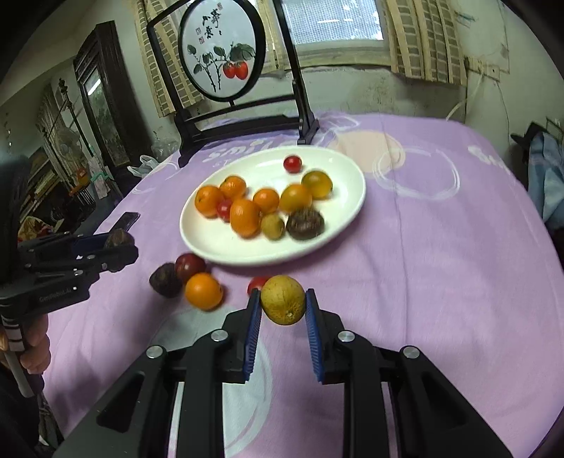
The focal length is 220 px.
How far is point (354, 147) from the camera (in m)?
0.360
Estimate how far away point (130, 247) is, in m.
0.155
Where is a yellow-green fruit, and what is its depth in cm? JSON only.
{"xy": [283, 299], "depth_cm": 10.6}
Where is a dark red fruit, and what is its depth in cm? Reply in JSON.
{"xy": [190, 266], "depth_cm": 22.0}
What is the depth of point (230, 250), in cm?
25.6
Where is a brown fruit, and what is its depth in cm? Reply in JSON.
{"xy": [165, 280], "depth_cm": 23.0}
